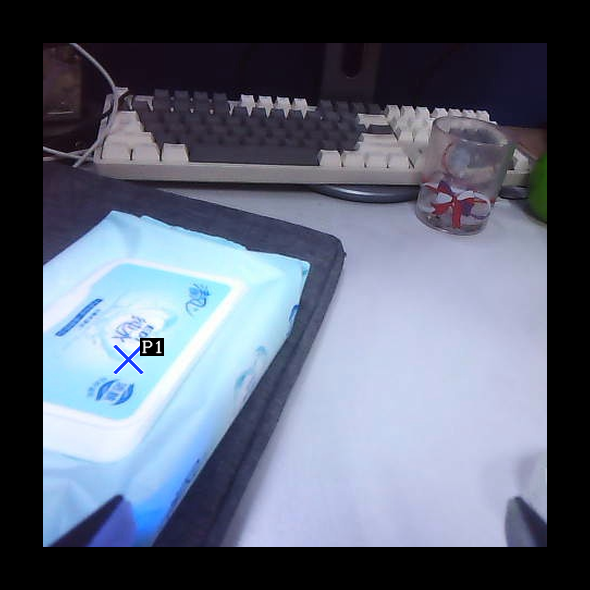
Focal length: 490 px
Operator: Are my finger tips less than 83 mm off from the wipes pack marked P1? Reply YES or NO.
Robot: NO
